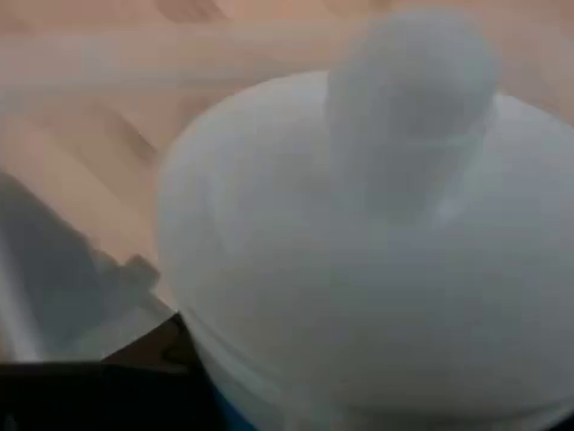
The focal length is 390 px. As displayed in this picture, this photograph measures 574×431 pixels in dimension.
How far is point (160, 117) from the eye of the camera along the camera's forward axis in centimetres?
25.5

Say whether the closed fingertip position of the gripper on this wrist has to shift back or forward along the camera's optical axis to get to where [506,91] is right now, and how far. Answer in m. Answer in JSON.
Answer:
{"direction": "forward", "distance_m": 0.123}

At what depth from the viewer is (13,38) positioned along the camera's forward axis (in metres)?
0.242

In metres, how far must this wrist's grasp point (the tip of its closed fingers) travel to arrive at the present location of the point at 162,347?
0.056

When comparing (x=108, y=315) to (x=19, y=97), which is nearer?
(x=19, y=97)

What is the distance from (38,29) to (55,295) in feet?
0.666

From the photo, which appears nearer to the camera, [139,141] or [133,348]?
[133,348]

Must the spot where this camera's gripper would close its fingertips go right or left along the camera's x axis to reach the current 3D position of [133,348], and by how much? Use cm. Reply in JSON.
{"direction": "left", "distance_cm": 3.7}

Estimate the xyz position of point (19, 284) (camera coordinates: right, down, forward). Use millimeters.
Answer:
(-222, 57, 323)

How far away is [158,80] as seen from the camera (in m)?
0.246

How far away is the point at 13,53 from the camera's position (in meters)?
0.246

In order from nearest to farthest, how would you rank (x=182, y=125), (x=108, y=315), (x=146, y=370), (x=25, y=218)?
(x=146, y=370), (x=182, y=125), (x=25, y=218), (x=108, y=315)

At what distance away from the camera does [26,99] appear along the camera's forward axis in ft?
0.844

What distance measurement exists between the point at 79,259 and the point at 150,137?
4.75 inches

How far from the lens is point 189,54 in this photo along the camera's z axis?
0.783 feet

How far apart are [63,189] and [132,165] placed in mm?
57

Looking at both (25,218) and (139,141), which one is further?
(25,218)

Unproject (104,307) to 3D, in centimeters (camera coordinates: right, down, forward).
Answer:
(-15.2, 7.6, 32.4)

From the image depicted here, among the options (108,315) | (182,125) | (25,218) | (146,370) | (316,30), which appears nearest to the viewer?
(146,370)

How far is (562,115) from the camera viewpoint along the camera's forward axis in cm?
23.5

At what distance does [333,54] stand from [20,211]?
0.828 feet

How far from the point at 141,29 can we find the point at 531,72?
0.235 meters

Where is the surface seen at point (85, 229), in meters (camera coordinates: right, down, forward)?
(-0.151, 0.010, 0.293)

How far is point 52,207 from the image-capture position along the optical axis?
0.945 feet

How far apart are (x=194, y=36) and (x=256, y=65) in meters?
0.040

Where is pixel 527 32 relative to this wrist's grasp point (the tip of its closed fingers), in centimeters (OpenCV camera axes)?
(12.6, -12.4, 11.1)

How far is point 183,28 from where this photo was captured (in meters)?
0.233
